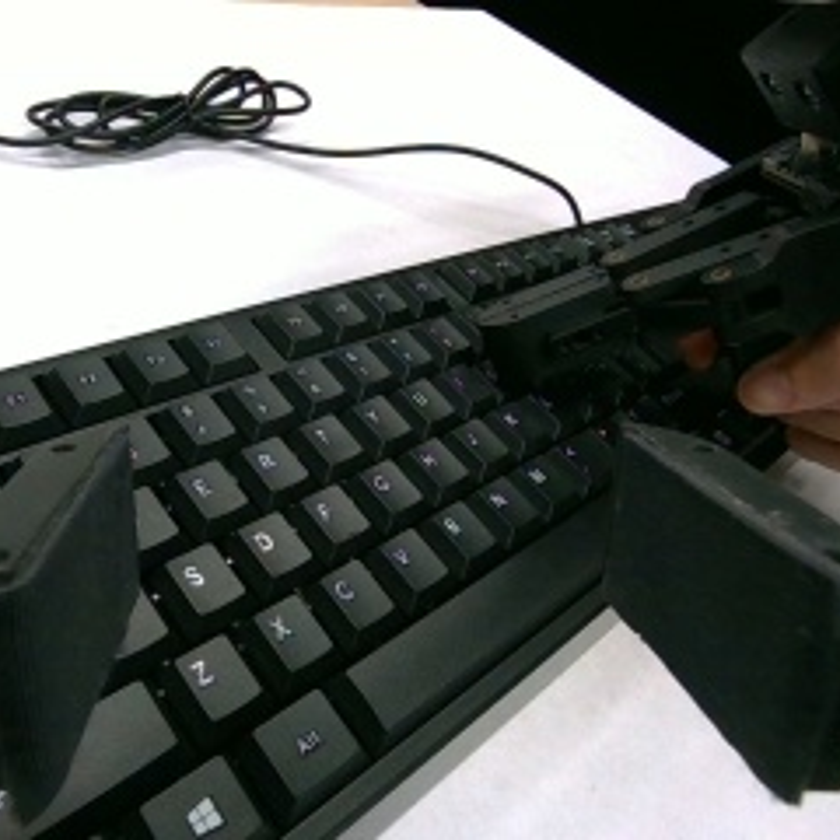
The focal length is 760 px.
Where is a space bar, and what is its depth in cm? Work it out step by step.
Location: (418, 673)
Endpoints: (462, 592), (505, 652)
Size in the image = √((505 - 462)² + (652 - 592)²) = 74 px
True size ≈ 1.6 cm
Distance = focal length × true size / size in the image = 760 × 1.6 / 74 = 16.4 cm
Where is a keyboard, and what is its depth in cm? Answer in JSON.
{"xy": [376, 512], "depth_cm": 18.9}
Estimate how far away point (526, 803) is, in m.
0.168
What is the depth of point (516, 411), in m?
0.231
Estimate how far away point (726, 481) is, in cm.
8.3
